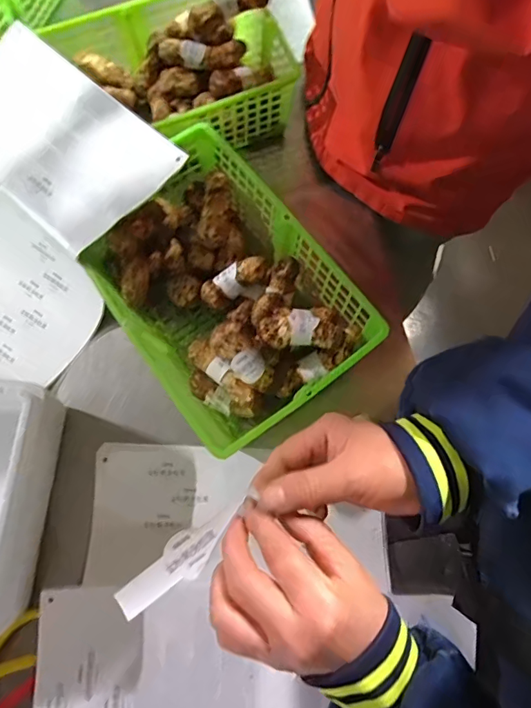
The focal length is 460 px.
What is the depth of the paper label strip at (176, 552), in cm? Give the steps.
Edge pixels: (124, 616), (246, 495)
Physical size ≈ 11.6 cm
Size in pixels = √((246 - 124)² + (616 - 495)²) = 172 px
Distance = focal length · physical size / size in pixels = 460 · 11.6 / 172 = 31.0 cm
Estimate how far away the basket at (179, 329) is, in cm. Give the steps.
Edge pixels: (174, 137), (367, 355)
Physical size ≈ 33.9 cm
Size in pixels = √((367 - 174)² + (355 - 137)²) = 291 px
Distance = focal length · physical size / size in pixels = 460 · 33.9 / 291 = 53.6 cm
